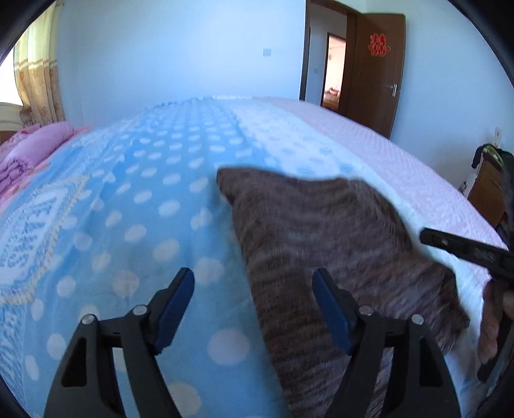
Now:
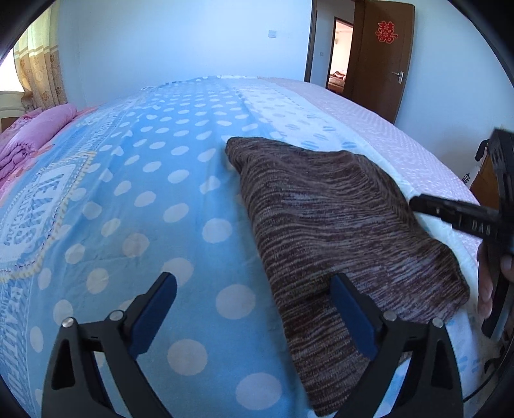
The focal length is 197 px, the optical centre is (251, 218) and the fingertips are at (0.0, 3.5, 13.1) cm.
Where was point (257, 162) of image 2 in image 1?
[248, 194]
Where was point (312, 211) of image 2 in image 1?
[306, 250]
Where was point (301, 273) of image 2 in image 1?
[293, 324]
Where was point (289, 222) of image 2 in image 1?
[281, 265]
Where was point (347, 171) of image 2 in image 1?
[343, 201]
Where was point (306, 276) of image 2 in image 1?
[298, 329]
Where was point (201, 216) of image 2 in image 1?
[192, 254]
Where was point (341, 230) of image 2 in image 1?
[335, 271]
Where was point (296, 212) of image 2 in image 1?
[290, 250]
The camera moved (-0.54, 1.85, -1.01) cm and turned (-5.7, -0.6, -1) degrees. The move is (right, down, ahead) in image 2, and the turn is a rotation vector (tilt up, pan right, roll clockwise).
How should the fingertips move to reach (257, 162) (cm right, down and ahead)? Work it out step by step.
Match in image 1: (248, 194)
Lens distortion: too large to triangulate
Estimated depth ≈ 18.7 cm
Right of the camera ≈ 0.6 cm
Down from the camera ≈ -5.5 cm
From the fingertips = (right, down, depth) − fingertips = (0.6, -5.5, 18.7) − (0.0, 3.5, 13.1) = (0.6, -9.0, 5.6) cm
Between the fingers? no
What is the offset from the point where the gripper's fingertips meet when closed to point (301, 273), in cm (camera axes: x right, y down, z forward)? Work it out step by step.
Match in image 1: (293, 324)
Lens distortion: too large to triangulate
Estimated depth ≈ 12.5 cm
Right of the camera ≈ 3.4 cm
Down from the camera ≈ 3.7 cm
From the fingertips = (right, down, depth) − fingertips = (3.4, 3.7, 12.5) − (0.0, 3.5, 13.1) = (3.4, 0.2, -0.6) cm
Between the fingers? maybe
